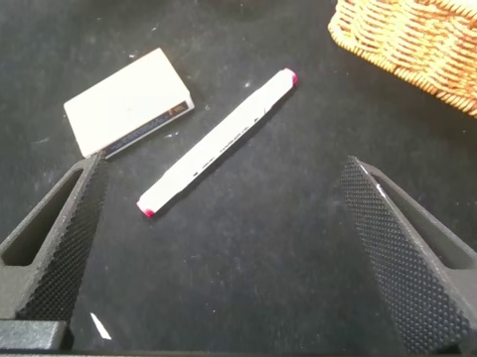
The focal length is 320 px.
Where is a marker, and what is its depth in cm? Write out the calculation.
Pixel: (256, 105)
Edge pixels: (141, 210), (292, 72)
Span in the image = √((292 − 141)² + (210 − 72)²) = 205 px
Physical span ≈ 15.0 cm
Depth = focal length × physical span ÷ span in the image = 320 × 15.0 ÷ 205 = 23.4 cm
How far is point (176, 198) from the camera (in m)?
0.23
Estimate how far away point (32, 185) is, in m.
0.27
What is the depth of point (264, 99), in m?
0.24
